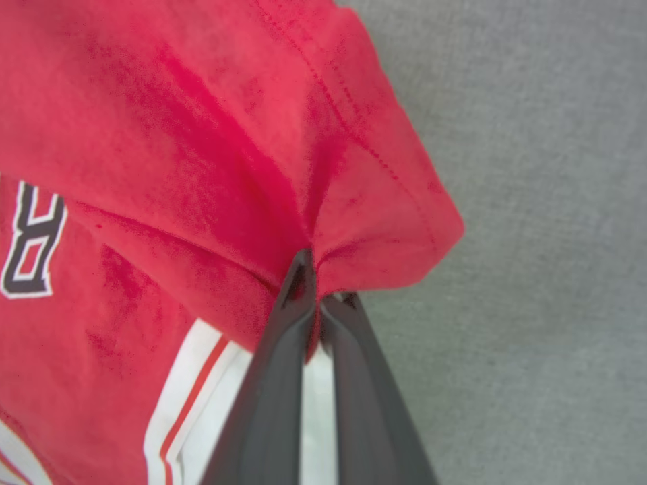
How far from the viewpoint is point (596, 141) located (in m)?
0.121

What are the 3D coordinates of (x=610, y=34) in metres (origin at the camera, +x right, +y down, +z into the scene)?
(0.104, -0.075, 0.115)

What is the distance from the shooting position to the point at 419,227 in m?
0.120

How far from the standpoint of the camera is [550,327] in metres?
0.136

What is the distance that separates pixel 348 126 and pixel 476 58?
51 millimetres

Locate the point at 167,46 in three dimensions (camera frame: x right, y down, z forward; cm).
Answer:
(-5.3, -6.7, 10.8)

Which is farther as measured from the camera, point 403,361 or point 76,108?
point 403,361

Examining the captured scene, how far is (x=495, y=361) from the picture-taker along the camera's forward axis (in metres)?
0.139

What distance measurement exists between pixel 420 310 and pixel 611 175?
0.289 feet

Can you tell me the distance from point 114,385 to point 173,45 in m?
0.137

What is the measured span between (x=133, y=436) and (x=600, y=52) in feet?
0.796

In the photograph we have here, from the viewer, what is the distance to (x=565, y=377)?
0.468 feet

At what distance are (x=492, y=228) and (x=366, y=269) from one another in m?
0.051

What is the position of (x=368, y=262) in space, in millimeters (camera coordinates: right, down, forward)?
(16, 7, 120)

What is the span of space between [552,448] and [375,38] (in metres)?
0.193

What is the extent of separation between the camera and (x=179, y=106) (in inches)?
4.44

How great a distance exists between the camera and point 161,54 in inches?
4.28

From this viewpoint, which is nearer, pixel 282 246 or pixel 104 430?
pixel 282 246

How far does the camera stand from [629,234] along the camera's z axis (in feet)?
0.423

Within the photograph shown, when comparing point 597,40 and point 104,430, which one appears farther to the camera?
point 104,430

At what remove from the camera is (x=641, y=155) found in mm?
123
